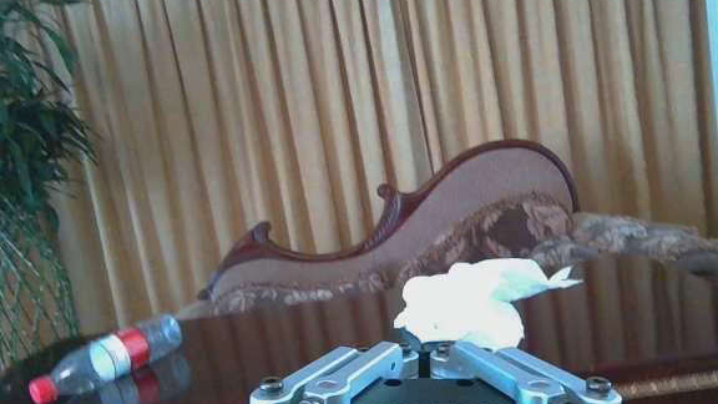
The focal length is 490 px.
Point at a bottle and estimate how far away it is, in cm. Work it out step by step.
Position in the image: (120, 352)
Opposite edges: (95, 341), (114, 379)
Apparent span = sqrt((114 - 95)^2 + (379 - 341)^2) = 42 px
Physical span ≈ 6.2 cm
Distance = focal length * physical span / apparent span = 490 * 6.2 / 42 = 72.3 cm
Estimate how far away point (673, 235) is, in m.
1.337
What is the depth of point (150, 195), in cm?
267.8
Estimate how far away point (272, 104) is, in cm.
260.6
